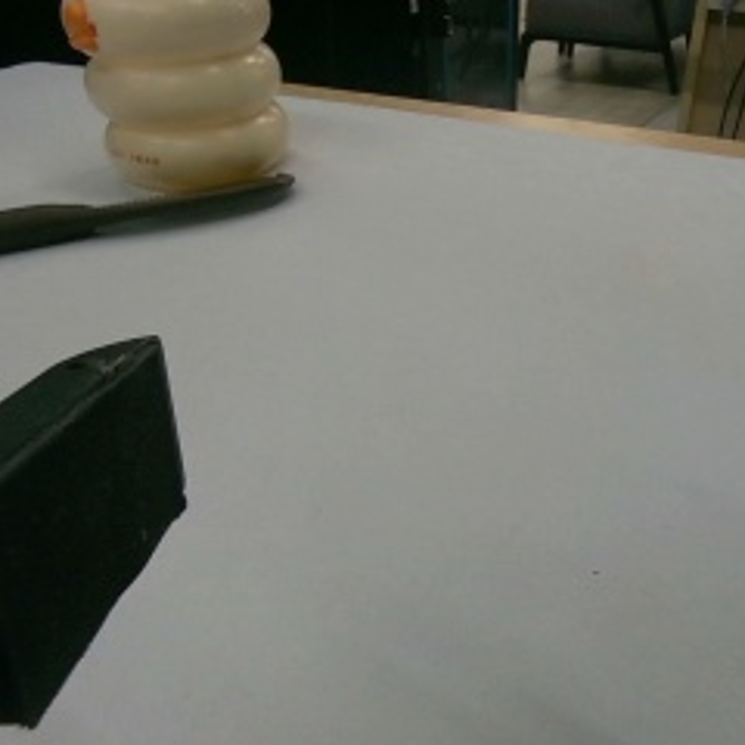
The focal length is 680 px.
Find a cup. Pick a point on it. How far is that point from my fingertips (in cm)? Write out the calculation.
Where the fingertips would meet: pixel (511, 424), depth ≈ 11.2 cm
Cup: pixel (184, 94), depth ≈ 33.9 cm
Forward = object depth − fingertip depth = 33.9 − 11.2 = 22.7 cm
Right of the fingertips ≈ -14.7 cm
Down from the fingertips ≈ -15.0 cm
Distance = √(forward² + right² + down²) = √(22.7² + (-14.7)² + (-15.0)²) = 30.9 cm
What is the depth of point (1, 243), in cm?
31.3
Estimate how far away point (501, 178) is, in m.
0.376
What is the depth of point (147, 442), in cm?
8.0
